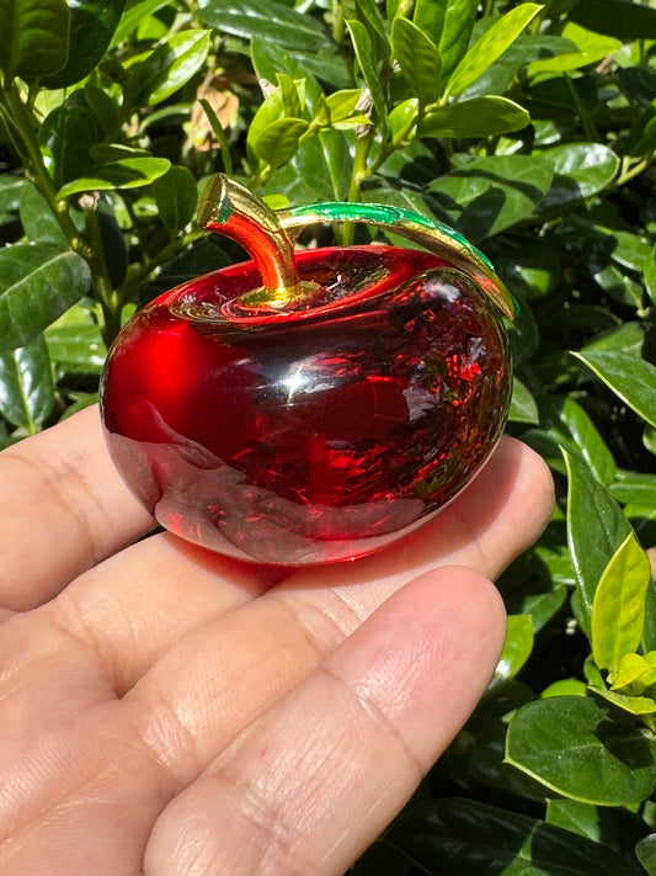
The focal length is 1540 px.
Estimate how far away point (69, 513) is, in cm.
29.9
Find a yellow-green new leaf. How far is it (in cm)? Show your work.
Position in the image: (620, 605)
Endpoints: (607, 668), (634, 535)
Size in pixels = √((634 − 607)² + (668 − 535)²) = 136 px
Physical size ≈ 2.2 cm
Distance from the camera = focal length × physical size ÷ size in pixels = 1540 × 2.2 ÷ 136 = 24.9 cm
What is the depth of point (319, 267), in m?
0.272
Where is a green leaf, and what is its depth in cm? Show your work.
Position in the image: (591, 530)
Endpoints: (581, 458), (588, 631)
Size in pixels = √((588 − 581)² + (631 − 458)²) = 173 px
Physical size ≈ 2.9 cm
Distance from the camera = focal length × physical size ÷ size in pixels = 1540 × 2.9 ÷ 173 = 25.8 cm
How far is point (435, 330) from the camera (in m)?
0.243
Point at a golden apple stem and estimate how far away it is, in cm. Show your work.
Position in the image: (252, 234)
Endpoints: (211, 179), (297, 295)
Size in pixels = √((297 − 211)² + (295 − 179)²) = 144 px
Physical size ≈ 2.4 cm
Distance from the camera = focal length × physical size ÷ size in pixels = 1540 × 2.4 ÷ 144 = 25.7 cm
